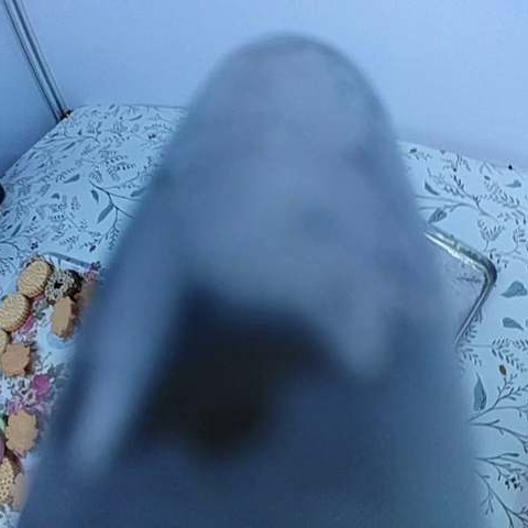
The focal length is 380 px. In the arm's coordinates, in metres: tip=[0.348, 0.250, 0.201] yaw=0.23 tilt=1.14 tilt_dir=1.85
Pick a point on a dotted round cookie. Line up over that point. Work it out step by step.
Dotted round cookie: pixel (14, 308)
Where the gripper would land: (318, 497)
Error right in the picture ≈ -0.330 m
Error up in the picture ≈ 0.168 m
Picture right, in the arm's axes = (cos(yaw), sin(yaw)) = (cos(0.23), sin(0.23)) = (0.974, 0.228)
Picture up, in the arm's axes = (-sin(yaw), cos(yaw)) = (-0.228, 0.974)
Move = error right · picture right + error up · picture up = -0.330 · (0.974, 0.228) + 0.168 · (-0.228, 0.974) = (-0.360, 0.088) m
Target = tip + move = (0.348, 0.250) + (-0.360, 0.088) = (-0.012, 0.338) m
Distance to move = √((-0.360)² + 0.088²) = 0.371 m
Already lined up (within 0.02 m)? 0.371 ≥ 0.02, so no
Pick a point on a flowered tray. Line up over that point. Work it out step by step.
Flowered tray: pixel (32, 393)
Where the gripper would land: (318, 497)
Error right in the picture ≈ -0.272 m
Error up in the picture ≈ 0.074 m
Picture right, in the arm's axes = (cos(yaw), sin(yaw)) = (cos(0.23), sin(0.23)) = (0.974, 0.228)
Picture up, in the arm's axes = (-sin(yaw), cos(yaw)) = (-0.228, 0.974)
Move = error right · picture right + error up · picture up = -0.272 · (0.974, 0.228) + 0.074 · (-0.228, 0.974) = (-0.282, 0.010) m
Target = tip + move = (0.348, 0.250) + (-0.282, 0.010) = (0.066, 0.260) m
Distance to move = √((-0.282)² + 0.010²) = 0.282 m
Already lined up (within 0.02 m)? 0.282 ≥ 0.02, so no
